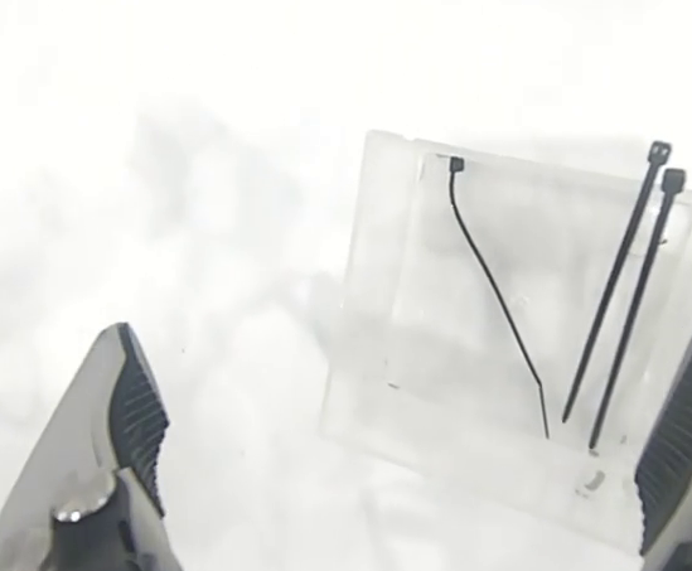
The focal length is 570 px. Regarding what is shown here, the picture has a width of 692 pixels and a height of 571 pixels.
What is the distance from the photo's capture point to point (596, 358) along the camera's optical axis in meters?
0.167

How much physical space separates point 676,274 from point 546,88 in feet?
0.221

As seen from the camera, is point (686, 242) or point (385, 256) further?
point (385, 256)

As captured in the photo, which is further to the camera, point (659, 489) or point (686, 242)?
point (686, 242)

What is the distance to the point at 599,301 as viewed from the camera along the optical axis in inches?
6.48

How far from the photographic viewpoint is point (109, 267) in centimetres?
24.4

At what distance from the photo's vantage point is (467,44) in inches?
6.75

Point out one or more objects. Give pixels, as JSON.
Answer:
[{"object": "clear holder", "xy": [414, 294]}]

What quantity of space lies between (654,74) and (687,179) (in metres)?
0.031

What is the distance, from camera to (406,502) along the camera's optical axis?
0.203 metres

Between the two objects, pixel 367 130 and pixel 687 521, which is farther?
pixel 367 130

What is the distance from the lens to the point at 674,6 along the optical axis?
14.6 centimetres

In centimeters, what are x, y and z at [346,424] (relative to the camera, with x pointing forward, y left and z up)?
(20.8, -0.2, -5.1)

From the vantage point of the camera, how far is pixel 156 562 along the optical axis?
0.081 meters

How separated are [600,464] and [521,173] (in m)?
0.096

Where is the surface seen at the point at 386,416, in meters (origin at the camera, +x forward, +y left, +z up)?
(0.201, -0.016, -0.047)

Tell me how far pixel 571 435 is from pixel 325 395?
0.088 m

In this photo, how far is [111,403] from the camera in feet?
0.334
